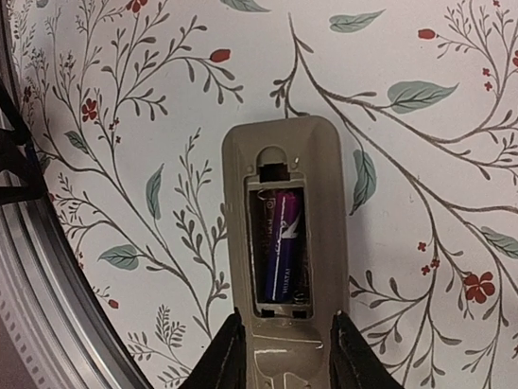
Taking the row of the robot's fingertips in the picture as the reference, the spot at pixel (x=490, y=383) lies below it.
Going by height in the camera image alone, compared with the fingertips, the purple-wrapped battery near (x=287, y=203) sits higher.
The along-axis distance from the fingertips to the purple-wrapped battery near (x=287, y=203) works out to 4 cm.
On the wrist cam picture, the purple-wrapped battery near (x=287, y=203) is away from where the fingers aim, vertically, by 2 cm up.
